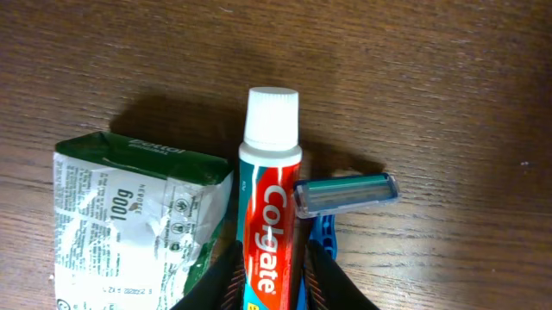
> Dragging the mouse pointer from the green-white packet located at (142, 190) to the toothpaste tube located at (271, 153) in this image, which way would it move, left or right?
right
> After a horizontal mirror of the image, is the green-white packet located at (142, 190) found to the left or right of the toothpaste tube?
right
